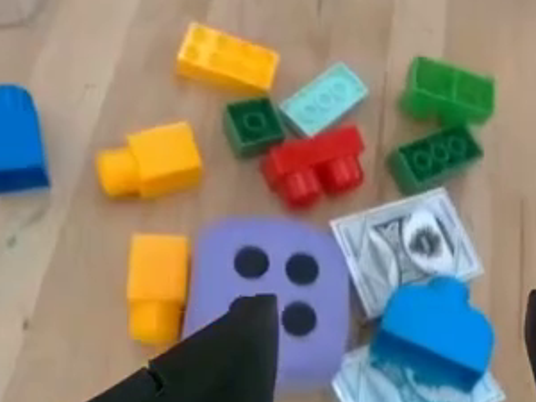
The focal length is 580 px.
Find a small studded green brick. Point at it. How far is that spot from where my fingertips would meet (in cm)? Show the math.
Where the fingertips would meet: pixel (399, 311), depth ~ 11.0 cm
Small studded green brick: pixel (252, 125), depth ~ 38.6 cm
Ahead = object depth - fingertip depth = 38.6 - 11.0 = 27.6 cm
Right of the fingertips ~ -7.2 cm
Down from the fingertips ~ -7.5 cm
Straight-line distance = sqrt(ahead**2 + right**2 + down**2) = sqrt(27.6**2 + (-7.2)**2 + (-7.5)**2) = 29.5 cm
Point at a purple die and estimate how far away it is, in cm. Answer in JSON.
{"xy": [272, 256], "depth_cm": 28.8}
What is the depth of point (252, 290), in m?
0.279
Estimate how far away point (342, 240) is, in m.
0.371
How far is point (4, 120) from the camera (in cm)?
32.0
